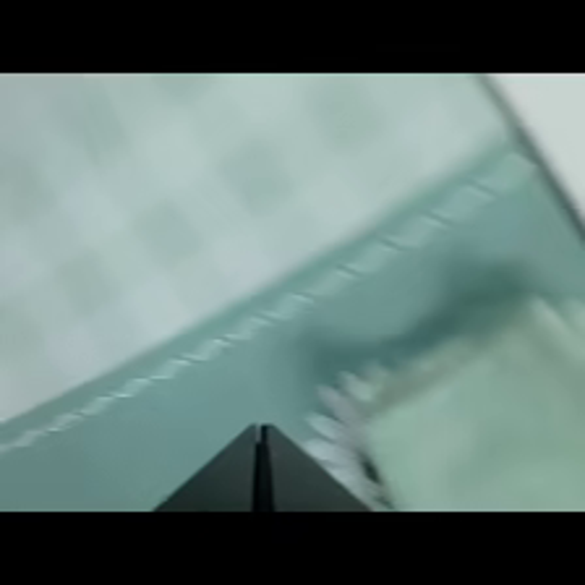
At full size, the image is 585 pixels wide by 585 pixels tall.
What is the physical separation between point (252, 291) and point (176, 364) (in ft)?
0.270

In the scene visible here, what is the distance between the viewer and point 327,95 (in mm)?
417

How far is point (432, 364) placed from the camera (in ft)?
1.375

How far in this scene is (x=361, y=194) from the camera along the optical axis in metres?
0.422

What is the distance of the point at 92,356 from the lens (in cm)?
47.0

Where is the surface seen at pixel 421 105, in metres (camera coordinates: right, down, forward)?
(0.115, -0.150, 0.410)

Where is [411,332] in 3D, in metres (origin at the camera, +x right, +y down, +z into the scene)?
(0.112, 0.006, 0.428)

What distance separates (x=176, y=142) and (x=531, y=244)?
0.259 m

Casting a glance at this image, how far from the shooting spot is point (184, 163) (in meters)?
0.436

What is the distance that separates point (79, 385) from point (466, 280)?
0.302 metres

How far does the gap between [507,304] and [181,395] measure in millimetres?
247

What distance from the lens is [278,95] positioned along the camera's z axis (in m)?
0.420

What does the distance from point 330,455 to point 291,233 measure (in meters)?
0.167

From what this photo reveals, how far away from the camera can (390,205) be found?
420 mm

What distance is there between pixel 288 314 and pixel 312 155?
0.115 meters

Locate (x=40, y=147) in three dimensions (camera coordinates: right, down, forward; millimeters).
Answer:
(-160, -133, 449)

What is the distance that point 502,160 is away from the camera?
16.01 inches

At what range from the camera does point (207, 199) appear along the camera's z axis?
0.438m
